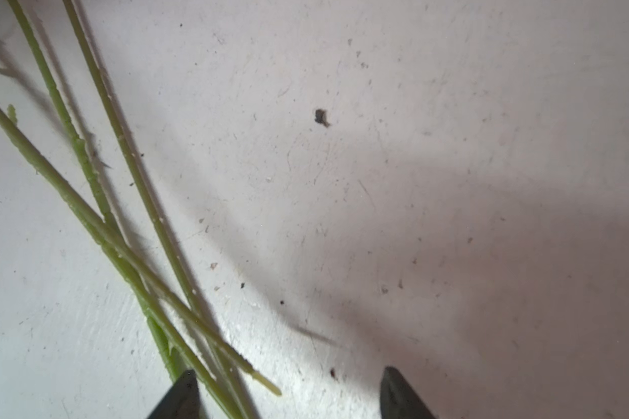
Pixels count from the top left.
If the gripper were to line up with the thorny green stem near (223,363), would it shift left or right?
left

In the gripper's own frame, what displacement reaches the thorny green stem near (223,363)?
left by 31 mm, down by 39 mm, forward by 38 mm

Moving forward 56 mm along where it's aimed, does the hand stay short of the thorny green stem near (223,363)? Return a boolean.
false

